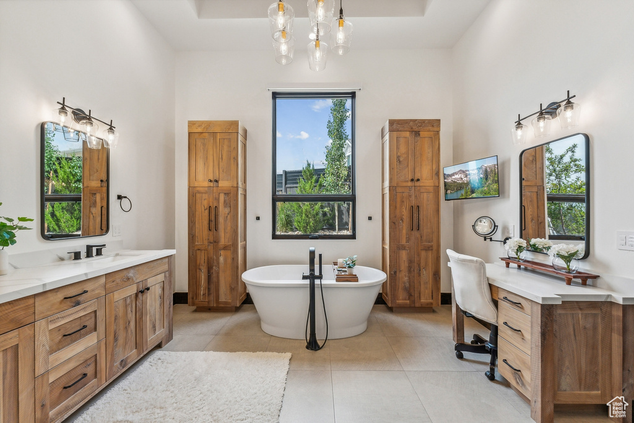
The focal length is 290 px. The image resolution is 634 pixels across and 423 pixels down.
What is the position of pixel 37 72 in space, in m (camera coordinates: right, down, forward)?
(-1.96, -0.98, 2.00)

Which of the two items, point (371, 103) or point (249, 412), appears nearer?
point (249, 412)

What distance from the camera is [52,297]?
1.52 metres

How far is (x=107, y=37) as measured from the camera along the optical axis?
2.70m

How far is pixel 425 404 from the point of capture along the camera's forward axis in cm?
187

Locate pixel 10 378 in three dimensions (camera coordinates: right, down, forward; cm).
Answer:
(-138, 76, 129)

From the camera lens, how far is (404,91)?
392 cm

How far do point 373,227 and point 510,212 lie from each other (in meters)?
1.60

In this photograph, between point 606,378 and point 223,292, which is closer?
point 606,378

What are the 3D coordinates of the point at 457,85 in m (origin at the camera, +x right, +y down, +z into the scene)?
(1.87, -1.67, 3.80)

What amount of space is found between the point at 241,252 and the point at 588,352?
10.6 ft

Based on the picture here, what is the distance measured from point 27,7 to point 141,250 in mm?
2023

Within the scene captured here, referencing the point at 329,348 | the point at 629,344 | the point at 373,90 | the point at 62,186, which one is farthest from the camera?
the point at 373,90

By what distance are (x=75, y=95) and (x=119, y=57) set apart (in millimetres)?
798

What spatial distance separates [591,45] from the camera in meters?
1.95

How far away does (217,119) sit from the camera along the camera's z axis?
12.9ft

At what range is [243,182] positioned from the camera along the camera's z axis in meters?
3.79

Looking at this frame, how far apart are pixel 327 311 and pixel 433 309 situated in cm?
167

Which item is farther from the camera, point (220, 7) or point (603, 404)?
point (220, 7)

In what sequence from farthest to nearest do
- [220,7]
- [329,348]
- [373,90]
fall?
[373,90] > [220,7] > [329,348]

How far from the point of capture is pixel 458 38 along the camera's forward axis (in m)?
3.71

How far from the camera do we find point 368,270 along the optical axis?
3445mm

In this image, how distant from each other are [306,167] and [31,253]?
2924mm
